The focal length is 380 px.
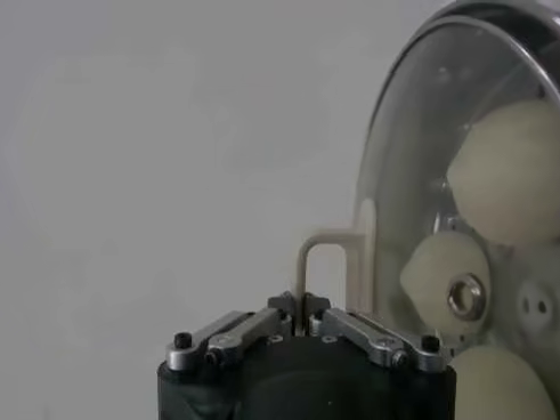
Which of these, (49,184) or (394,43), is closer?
(49,184)

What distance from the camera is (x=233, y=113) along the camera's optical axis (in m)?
0.56

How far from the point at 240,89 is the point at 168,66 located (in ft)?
0.36

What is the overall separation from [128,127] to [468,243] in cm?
47.3

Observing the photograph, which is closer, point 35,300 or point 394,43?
point 35,300

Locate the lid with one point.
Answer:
(411,137)

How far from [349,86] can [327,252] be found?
25.5 centimetres

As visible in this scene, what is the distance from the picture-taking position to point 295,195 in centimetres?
55.5

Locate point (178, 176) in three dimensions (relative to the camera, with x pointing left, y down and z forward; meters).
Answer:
(0.148, -0.049, 0.545)

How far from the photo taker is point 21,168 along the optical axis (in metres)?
0.53

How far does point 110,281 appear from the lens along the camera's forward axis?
532 millimetres

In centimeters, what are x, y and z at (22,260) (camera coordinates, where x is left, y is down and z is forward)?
(36.8, 7.2, 52.6)

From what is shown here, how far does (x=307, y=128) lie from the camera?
1.851ft

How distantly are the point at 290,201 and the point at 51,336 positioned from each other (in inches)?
15.36

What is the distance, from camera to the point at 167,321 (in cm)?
53.2

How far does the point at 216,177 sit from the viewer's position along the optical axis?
54.8 cm

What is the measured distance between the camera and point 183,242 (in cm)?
53.9
